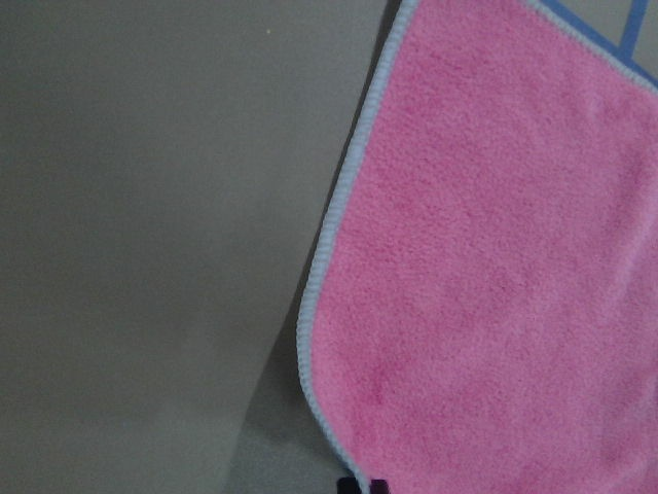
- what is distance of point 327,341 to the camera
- 183 millimetres.
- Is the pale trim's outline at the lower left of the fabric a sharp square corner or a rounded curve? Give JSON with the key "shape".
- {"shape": "rounded curve"}
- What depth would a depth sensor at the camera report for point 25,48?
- 150 millimetres.
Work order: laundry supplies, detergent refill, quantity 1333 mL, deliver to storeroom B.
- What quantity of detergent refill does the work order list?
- 1333 mL
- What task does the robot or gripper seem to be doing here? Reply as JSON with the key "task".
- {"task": "handling a cloth"}
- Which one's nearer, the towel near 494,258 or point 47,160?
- Point 47,160.
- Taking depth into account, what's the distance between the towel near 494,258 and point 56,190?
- 172 millimetres.
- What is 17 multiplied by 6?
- 102
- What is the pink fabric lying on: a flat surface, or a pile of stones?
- a flat surface
